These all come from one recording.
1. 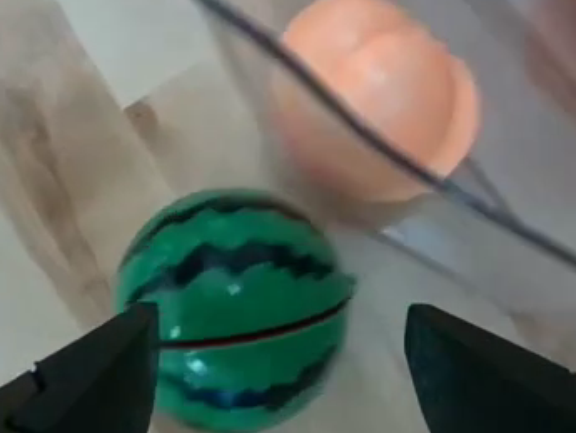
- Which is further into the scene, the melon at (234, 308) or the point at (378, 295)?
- The point at (378, 295).
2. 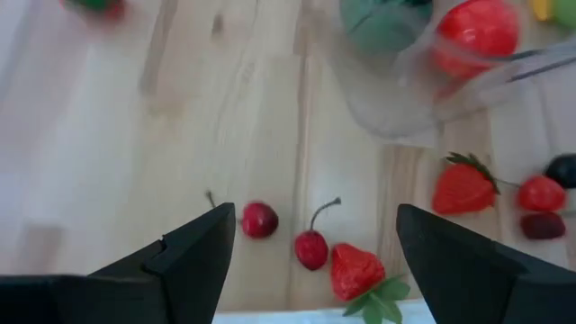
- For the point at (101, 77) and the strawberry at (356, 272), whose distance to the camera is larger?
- The point at (101, 77).
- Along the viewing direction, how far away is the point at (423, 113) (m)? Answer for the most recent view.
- ~0.218 metres.
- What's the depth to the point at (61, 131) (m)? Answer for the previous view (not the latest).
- ~0.188 metres.
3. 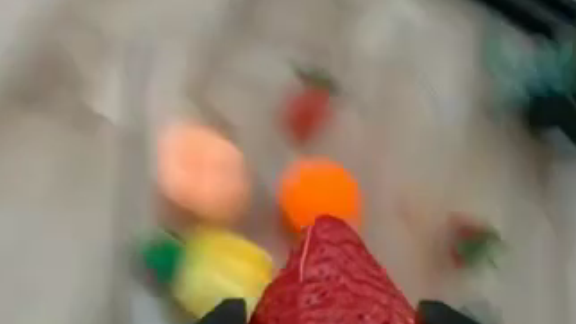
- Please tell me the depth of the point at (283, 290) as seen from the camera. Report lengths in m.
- ~0.099 metres.
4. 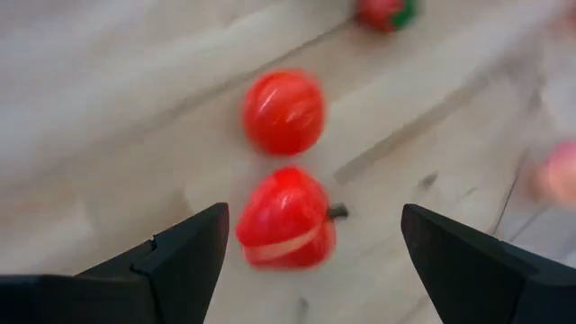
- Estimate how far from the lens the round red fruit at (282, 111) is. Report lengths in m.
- ~0.166 metres.
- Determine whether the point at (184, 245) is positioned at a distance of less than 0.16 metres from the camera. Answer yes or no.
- Yes.
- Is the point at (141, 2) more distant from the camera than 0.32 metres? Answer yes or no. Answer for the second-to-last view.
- Yes.
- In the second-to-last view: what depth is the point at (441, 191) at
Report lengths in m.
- ~0.441 metres.
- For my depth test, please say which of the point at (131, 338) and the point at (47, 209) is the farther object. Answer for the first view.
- The point at (47, 209).
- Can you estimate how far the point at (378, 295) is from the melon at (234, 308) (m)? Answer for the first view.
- ~0.069 metres.
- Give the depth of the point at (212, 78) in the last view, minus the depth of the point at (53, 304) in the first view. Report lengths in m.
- 0.032 metres.
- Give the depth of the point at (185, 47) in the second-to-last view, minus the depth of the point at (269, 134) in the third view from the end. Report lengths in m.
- 0.211 metres.
